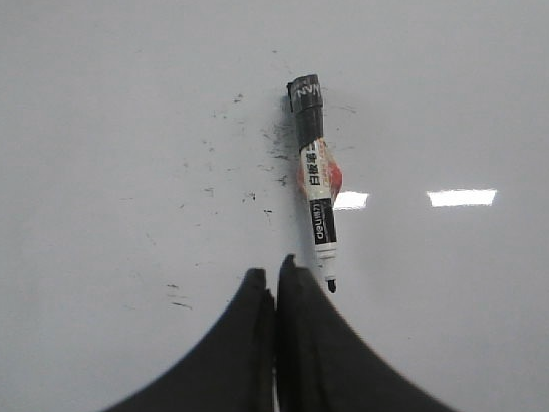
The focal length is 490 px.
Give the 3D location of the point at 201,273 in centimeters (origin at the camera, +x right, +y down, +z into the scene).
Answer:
(-4.9, 4.5, 33.2)

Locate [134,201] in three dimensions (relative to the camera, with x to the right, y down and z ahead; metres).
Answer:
(-0.095, -0.003, 0.338)

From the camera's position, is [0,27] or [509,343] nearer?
[509,343]

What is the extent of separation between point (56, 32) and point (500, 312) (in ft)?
1.17

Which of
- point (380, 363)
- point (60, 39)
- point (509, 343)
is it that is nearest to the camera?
point (380, 363)

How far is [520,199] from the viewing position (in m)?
0.33

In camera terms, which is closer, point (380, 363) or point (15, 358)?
point (380, 363)

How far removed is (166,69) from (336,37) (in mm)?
121

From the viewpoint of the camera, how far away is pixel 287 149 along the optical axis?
0.34 meters

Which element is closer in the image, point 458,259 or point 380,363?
point 380,363

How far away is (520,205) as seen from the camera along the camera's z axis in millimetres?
328

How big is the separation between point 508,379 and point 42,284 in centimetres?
31.3

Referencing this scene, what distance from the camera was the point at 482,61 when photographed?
333mm

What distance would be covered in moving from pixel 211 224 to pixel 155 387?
0.26 meters

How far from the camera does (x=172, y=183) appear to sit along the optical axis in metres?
0.34

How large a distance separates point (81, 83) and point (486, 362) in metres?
0.33

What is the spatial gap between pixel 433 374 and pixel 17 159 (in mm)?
315

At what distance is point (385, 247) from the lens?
0.33m

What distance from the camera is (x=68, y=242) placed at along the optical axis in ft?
1.11

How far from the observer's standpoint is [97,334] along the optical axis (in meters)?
0.33

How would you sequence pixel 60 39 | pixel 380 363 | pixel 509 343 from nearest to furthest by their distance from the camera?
1. pixel 380 363
2. pixel 509 343
3. pixel 60 39

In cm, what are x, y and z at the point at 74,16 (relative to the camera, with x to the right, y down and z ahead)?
(-14.1, -13.4, 34.8)

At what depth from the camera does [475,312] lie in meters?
0.33
